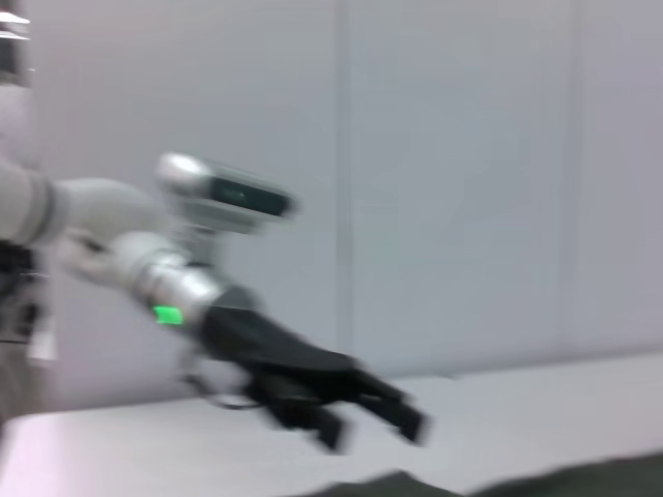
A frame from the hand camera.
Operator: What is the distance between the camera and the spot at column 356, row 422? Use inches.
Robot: 30.1 in
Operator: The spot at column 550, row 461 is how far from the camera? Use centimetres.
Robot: 67.5 cm
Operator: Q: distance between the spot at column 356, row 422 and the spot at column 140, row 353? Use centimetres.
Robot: 30.7 cm
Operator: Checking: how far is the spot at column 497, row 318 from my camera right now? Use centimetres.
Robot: 99.4 cm
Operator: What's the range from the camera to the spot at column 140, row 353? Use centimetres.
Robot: 84.5 cm
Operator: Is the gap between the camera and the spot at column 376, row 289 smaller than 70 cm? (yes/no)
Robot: No
